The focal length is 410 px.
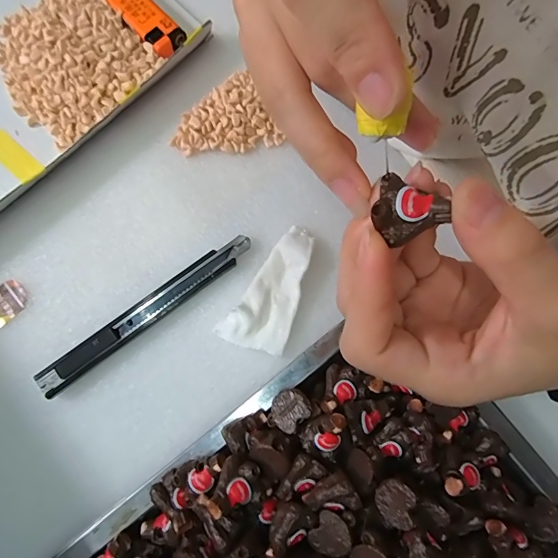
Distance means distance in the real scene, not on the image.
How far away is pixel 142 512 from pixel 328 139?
0.626ft

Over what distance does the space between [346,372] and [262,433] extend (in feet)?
0.169

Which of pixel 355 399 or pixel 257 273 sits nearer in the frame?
pixel 355 399

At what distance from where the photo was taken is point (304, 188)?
0.821 feet

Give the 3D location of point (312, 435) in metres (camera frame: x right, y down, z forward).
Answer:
(0.016, 0.073, 0.192)

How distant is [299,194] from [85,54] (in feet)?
0.498

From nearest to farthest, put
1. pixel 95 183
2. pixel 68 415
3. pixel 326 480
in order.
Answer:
pixel 326 480, pixel 68 415, pixel 95 183

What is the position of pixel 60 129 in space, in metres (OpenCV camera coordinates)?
(-0.131, -0.090, 0.247)

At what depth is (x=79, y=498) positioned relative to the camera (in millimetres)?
218

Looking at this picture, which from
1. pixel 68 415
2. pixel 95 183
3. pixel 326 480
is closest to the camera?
pixel 326 480

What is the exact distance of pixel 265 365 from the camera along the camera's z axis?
0.229 metres

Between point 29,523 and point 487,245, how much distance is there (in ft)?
0.831

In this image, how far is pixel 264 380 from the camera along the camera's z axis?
0.230 metres

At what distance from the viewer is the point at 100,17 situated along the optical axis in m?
0.253

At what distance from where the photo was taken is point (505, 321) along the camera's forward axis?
141 millimetres

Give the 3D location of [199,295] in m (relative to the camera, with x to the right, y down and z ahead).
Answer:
(-0.046, 0.009, 0.236)

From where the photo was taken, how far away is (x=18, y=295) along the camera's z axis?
9.31 inches

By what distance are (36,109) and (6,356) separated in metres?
0.147

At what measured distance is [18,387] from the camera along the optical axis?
0.752 feet

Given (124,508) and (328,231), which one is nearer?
(124,508)

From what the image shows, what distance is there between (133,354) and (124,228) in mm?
75

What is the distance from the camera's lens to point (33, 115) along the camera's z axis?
0.250m

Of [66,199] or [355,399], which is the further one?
[66,199]
